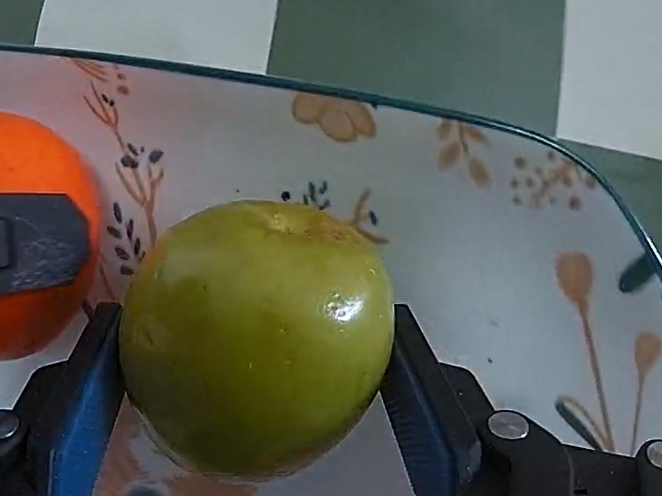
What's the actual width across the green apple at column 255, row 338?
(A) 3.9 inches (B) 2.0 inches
(B) 2.0 inches
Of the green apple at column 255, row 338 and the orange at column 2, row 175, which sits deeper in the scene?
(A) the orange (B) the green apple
(A) the orange
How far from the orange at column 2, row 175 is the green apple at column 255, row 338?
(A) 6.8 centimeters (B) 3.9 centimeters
(A) 6.8 centimeters
